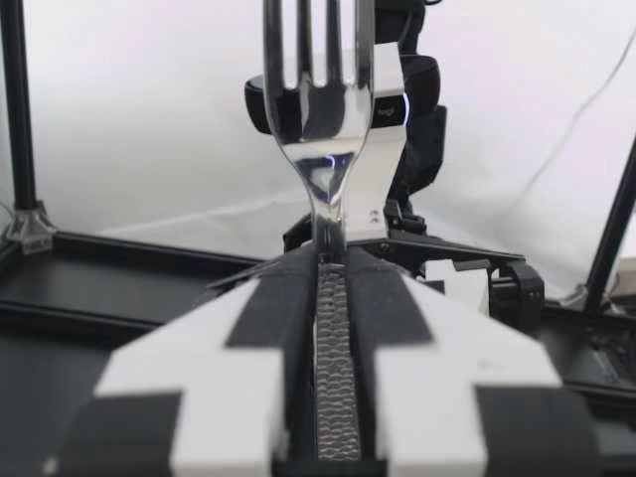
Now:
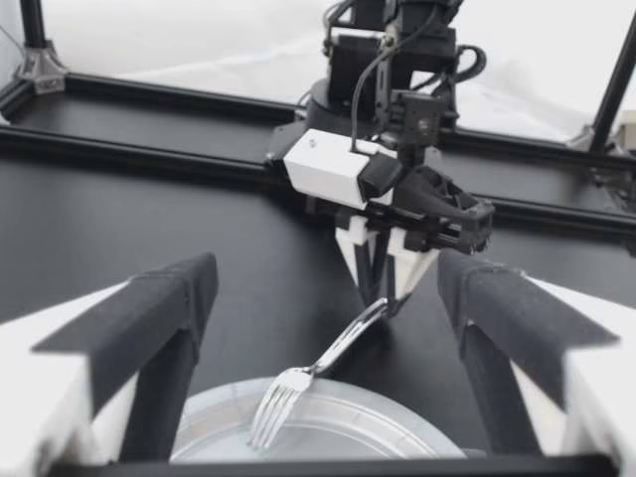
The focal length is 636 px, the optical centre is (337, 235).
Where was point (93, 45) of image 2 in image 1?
[85, 200]
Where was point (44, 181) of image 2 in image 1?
[20, 359]
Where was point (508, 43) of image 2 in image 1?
[497, 196]
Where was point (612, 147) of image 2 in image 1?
[607, 306]
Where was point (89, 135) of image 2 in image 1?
[73, 302]
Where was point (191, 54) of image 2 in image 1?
[182, 206]
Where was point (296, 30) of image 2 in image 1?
[288, 181]
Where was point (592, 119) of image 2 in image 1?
[586, 278]
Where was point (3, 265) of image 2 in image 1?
out of view
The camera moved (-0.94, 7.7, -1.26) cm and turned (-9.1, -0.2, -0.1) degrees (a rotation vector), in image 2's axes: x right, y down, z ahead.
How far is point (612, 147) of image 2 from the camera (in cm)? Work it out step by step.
In image 1: (607, 306)
Lens distortion: small
Corrected for the turn = (607, 306) rotated by (9.1, 0.2, 0.1) degrees = (608, 205)
Disparity in y = 205 − 147 = 58 px
Pixels from centre = 205 − 235 = -30 px
Depth = (focal length × move down − pixels from centre × move ahead) / disparity = (636 × 7.7 − (-30) × (-1.26)) / 58 = (4897.2 − 37.8) / 58 = 4859.4 / 58 = 83.8 cm
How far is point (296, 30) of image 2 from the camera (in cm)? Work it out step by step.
In image 1: (288, 181)
Lens distortion: small
Corrected for the turn = (288, 181) rotated by (9.1, 0.2, 0.1) degrees = (289, 77)
Disparity in y = 77 − 30 = 47 px
Pixels from centre = 77 − 235 = -158 px
Depth = (focal length × move down − pixels from centre × move ahead) / disparity = (636 × 7.7 − (-158) × (-1.26)) / 47 = (4897.2 − 199.08) / 47 = 4698.12 / 47 = 100.0 cm
